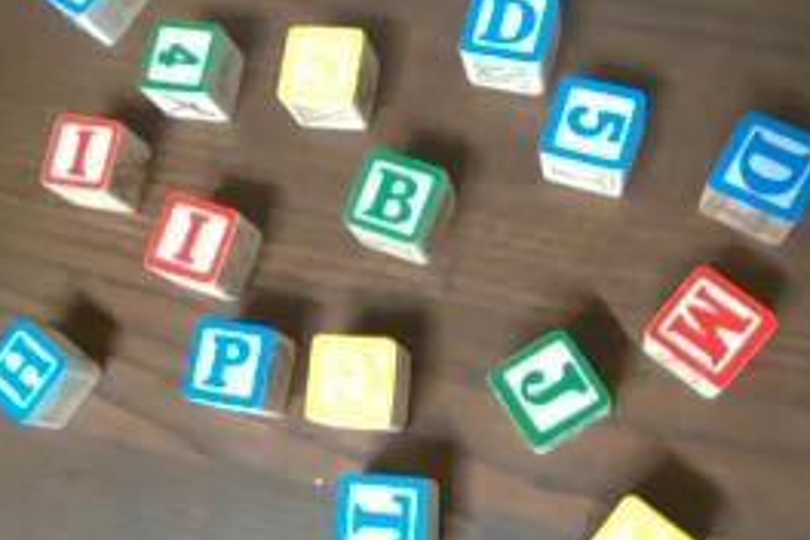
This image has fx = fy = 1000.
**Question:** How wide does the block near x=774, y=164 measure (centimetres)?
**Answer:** approx. 3.0 centimetres

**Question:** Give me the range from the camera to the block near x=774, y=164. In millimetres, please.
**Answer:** approx. 321 millimetres

